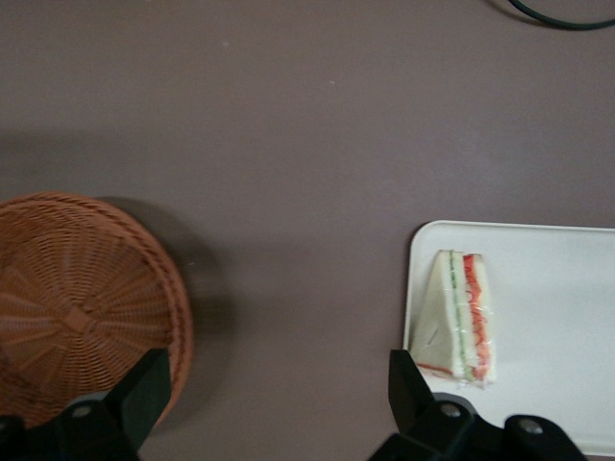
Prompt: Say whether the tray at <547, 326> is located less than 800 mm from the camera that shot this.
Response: yes

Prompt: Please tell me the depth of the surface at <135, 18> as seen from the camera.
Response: 420 mm

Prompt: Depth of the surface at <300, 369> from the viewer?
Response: 443 mm

